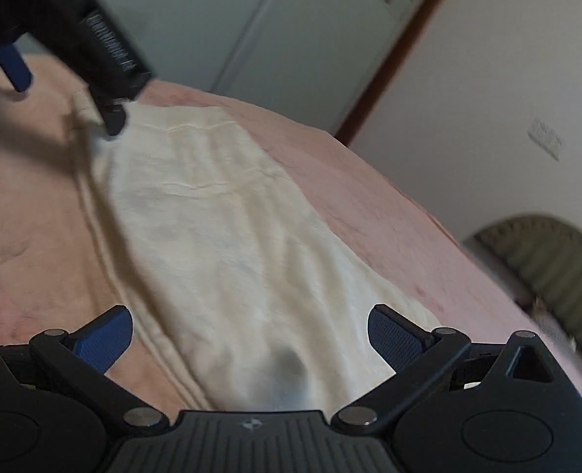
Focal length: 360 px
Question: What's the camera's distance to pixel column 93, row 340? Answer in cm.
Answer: About 9.4 centimetres

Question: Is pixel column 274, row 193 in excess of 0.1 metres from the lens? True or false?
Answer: True

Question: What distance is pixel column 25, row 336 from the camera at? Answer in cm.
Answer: About 11.7 centimetres

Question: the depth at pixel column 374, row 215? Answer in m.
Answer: About 0.543 metres

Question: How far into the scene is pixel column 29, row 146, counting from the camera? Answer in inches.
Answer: About 7.9 inches

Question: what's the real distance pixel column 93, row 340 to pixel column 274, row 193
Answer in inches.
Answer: About 9.4 inches

